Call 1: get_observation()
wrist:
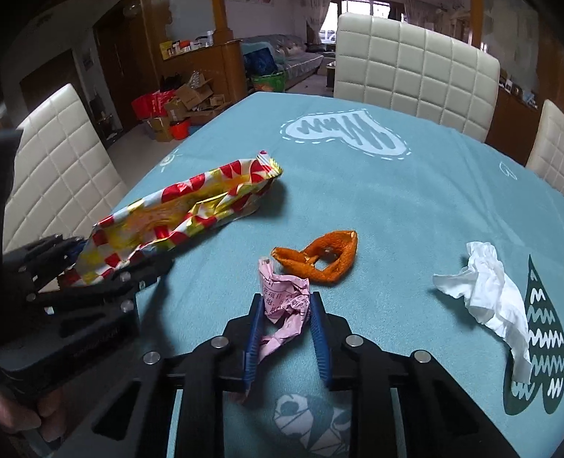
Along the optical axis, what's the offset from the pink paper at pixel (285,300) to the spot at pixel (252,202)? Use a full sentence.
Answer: Compared with the pink paper at pixel (285,300), the spot at pixel (252,202) is farther from the lens by 62 mm.
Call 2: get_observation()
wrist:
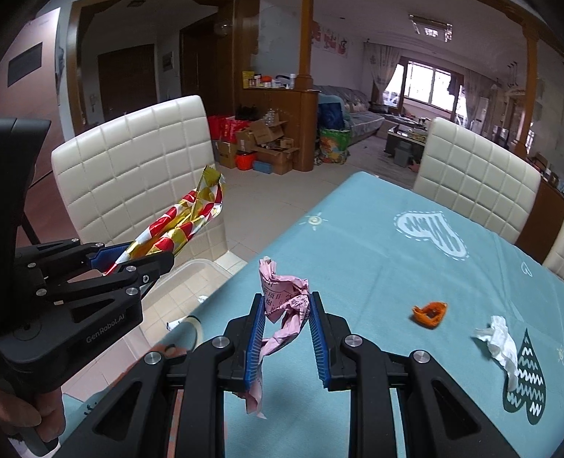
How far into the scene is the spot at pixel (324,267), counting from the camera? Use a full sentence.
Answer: The spot at pixel (324,267) is at a depth of 296 mm.
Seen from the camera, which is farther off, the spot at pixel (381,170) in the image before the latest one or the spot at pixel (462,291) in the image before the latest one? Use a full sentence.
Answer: Out of the spot at pixel (381,170) in the image before the latest one and the spot at pixel (462,291) in the image before the latest one, the one further from the camera is the spot at pixel (381,170) in the image before the latest one.
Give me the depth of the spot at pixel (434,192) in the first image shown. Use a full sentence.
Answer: The distance between the lens and the spot at pixel (434,192) in the first image shown is 186 mm.
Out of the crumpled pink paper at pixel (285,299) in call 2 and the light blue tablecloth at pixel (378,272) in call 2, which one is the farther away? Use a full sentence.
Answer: As for the crumpled pink paper at pixel (285,299) in call 2 and the light blue tablecloth at pixel (378,272) in call 2, the farther away is the light blue tablecloth.
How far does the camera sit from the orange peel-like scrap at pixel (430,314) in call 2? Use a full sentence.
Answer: The orange peel-like scrap at pixel (430,314) in call 2 sits 224 mm from the camera.
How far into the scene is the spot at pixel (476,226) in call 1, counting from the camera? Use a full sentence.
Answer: The spot at pixel (476,226) in call 1 lies at roughly 156 mm from the camera.
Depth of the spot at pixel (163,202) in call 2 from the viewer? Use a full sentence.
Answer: The spot at pixel (163,202) in call 2 is at a depth of 496 mm.
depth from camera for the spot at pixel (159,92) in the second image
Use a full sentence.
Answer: The camera is separated from the spot at pixel (159,92) in the second image by 3034 mm.
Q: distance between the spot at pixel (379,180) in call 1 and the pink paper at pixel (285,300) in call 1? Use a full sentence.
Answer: Measured in 3D, the distance from the spot at pixel (379,180) in call 1 to the pink paper at pixel (285,300) in call 1 is 149 mm.
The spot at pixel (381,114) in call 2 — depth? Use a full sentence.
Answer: Relative to the camera, the spot at pixel (381,114) in call 2 sits at a depth of 4319 mm.
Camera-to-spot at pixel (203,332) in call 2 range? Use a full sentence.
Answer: The spot at pixel (203,332) in call 2 appears at a camera distance of 216 mm.
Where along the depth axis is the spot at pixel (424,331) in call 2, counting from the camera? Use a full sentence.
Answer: The z-distance from the camera to the spot at pixel (424,331) in call 2 is 212 mm.
